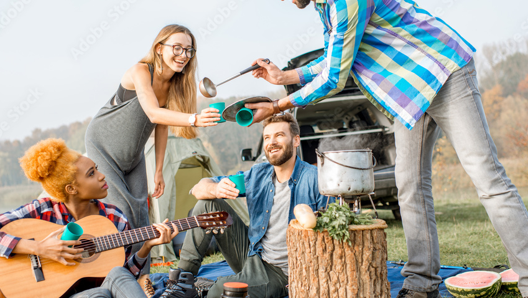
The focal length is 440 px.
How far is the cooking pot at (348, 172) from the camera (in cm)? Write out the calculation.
Edge pixels: (317, 172), (373, 172)
True span ≈ 32.5 cm
Apparent span = 373 − 317 = 56 px
Distance from the camera = focal length × true span ÷ apparent span = 440 × 32.5 ÷ 56 = 255.4 cm
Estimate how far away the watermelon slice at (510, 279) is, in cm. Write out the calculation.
Edge pixels: (510, 268), (510, 292)
True span ≈ 16.1 cm
Apparent span = 292 − 268 = 24 px
Distance from the camera = focal length × true span ÷ apparent span = 440 × 16.1 ÷ 24 = 295.2 cm
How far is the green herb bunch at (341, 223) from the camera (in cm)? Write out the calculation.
Edge pixels: (328, 206), (373, 223)
True span ≈ 25.0 cm
Apparent span = √((373 − 328)² + (223 − 206)²) = 48 px
Distance from the camera = focal length × true span ÷ apparent span = 440 × 25.0 ÷ 48 = 229.2 cm
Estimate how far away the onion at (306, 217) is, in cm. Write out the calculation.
Edge pixels: (298, 204), (312, 228)
True span ≈ 14.7 cm
Apparent span = √((312 − 298)² + (228 − 204)²) = 28 px
Distance from the camera = focal length × true span ÷ apparent span = 440 × 14.7 ÷ 28 = 231.0 cm
